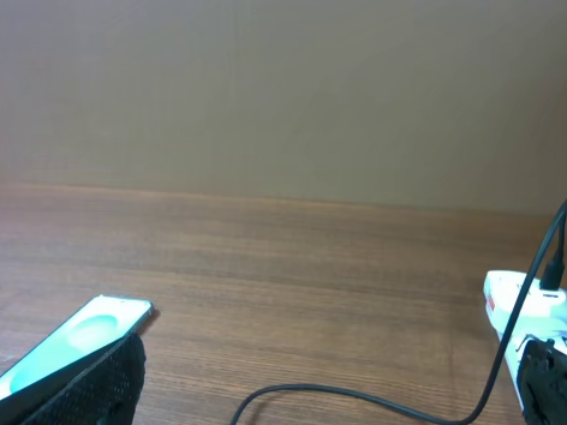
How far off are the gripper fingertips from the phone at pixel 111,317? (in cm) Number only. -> 35.0
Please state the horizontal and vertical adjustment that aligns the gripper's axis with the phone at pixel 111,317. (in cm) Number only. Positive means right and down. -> [-21.2, 17.0]
